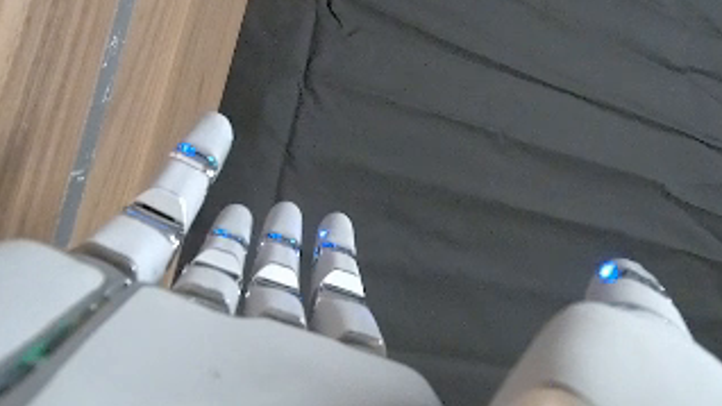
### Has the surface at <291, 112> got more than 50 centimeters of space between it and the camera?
Yes

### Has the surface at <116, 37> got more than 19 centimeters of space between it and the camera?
Yes

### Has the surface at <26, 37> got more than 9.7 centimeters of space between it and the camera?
Yes

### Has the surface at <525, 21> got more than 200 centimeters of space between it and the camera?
No

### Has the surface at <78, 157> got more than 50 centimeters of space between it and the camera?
No

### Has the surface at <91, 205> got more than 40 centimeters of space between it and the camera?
No

